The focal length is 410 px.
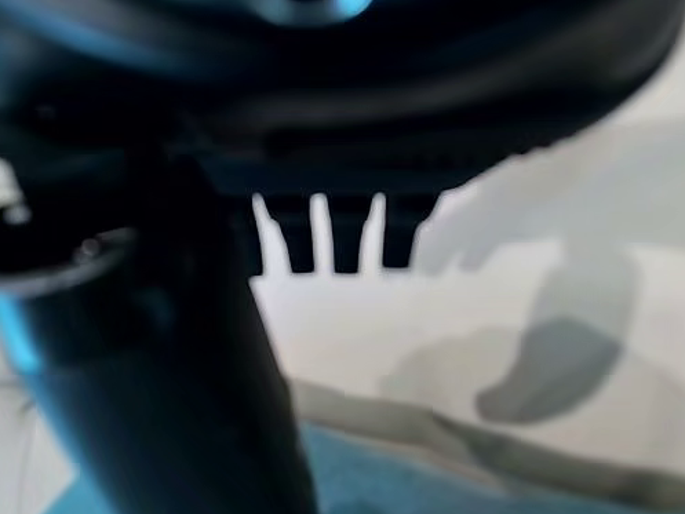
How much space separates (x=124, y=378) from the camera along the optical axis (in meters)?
0.06

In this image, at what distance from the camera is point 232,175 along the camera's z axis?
73mm

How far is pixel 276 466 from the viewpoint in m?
0.08

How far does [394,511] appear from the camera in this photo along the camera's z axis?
0.14 m

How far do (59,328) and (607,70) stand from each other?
0.08 meters

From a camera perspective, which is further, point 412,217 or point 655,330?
point 655,330

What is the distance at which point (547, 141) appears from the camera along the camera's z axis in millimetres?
63

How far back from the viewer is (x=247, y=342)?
75mm

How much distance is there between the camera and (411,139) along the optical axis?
6.3 cm

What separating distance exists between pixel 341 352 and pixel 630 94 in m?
0.28

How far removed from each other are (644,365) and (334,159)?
181 millimetres

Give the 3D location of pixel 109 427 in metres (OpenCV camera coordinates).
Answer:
(-0.036, 0.027, 0.064)

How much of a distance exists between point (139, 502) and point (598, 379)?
19.4 centimetres

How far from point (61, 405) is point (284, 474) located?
4.5 centimetres

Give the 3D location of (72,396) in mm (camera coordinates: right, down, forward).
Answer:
(-40, 21, 60)

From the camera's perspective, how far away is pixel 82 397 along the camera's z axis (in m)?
0.06

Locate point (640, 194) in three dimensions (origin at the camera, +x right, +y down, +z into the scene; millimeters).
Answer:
(132, -27, 187)

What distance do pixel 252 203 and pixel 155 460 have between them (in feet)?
0.19

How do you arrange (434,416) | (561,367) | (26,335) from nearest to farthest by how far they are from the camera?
(26,335)
(561,367)
(434,416)

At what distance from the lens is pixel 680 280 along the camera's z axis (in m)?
0.17

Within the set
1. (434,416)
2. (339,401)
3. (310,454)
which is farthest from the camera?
(339,401)

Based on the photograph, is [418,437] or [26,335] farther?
[418,437]

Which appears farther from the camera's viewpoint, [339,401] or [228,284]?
[339,401]
